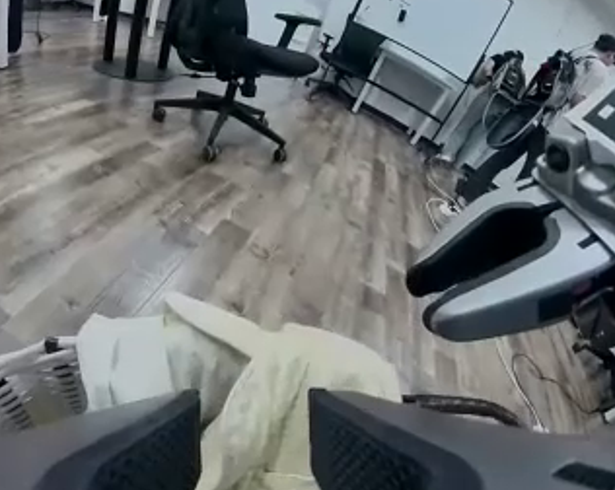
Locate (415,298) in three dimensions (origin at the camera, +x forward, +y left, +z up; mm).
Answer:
(1053, -396, -192)

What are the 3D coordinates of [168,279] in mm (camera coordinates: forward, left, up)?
(641, 330, -81)

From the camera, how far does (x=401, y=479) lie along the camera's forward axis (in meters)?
0.06

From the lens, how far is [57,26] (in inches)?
75.26

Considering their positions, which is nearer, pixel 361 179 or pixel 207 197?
pixel 207 197

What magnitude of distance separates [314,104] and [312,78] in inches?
35.32

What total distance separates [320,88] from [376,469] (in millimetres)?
3679

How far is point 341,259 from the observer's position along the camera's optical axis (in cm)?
101.8

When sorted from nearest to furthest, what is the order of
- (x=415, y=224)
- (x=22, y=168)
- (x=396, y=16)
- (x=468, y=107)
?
1. (x=22, y=168)
2. (x=415, y=224)
3. (x=396, y=16)
4. (x=468, y=107)

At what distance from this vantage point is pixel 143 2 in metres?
1.18

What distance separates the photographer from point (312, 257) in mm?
951

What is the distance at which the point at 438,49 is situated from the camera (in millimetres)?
2347

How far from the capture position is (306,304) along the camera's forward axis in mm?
792

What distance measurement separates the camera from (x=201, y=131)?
127.4 cm

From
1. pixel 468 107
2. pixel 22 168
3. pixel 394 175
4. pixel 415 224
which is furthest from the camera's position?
pixel 468 107

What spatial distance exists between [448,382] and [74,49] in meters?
2.96

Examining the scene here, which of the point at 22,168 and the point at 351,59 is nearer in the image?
the point at 22,168

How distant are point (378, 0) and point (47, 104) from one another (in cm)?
269.8

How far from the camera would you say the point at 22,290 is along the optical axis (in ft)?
1.42

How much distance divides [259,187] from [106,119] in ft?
2.45

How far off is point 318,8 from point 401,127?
1.70 meters

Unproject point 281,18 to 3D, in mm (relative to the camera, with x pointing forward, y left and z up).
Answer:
(1246, 90, 1122)
